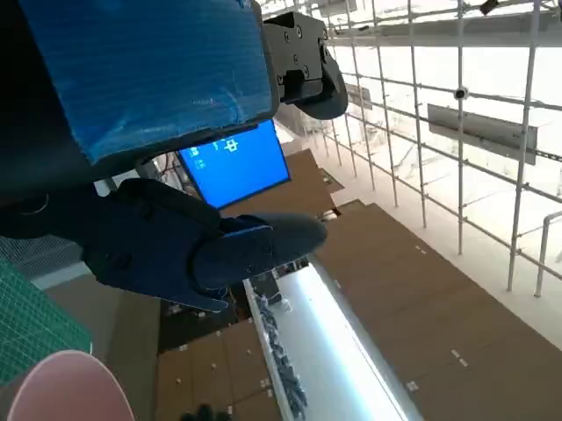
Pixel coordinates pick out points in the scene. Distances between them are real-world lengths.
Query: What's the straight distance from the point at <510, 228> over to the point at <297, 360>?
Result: Roughly 7.3 ft
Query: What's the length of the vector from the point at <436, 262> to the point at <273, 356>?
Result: Roughly 5.5 ft
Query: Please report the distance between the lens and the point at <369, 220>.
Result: Roughly 12.8 ft
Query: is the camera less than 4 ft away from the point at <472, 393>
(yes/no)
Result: No
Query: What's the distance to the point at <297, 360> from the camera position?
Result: Roughly 9.2 ft
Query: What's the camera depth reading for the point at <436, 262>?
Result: Roughly 10.2 ft
